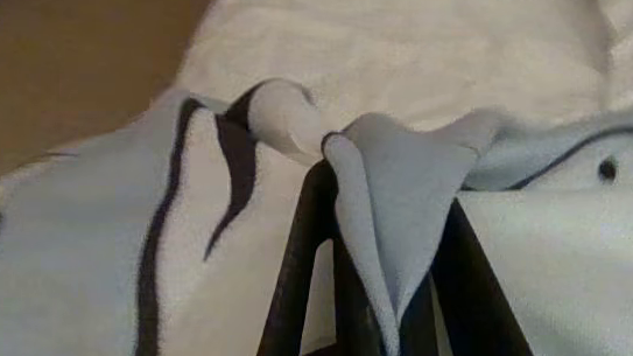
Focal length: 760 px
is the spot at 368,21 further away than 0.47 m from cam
Yes
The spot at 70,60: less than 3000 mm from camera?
Yes
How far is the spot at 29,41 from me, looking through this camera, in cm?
Somewhere near 180.3 cm.
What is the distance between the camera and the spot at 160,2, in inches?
Roughly 78.1 in.
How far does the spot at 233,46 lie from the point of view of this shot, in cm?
The depth is 88.4 cm.
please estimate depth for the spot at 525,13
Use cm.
Depth: 99.2 cm.
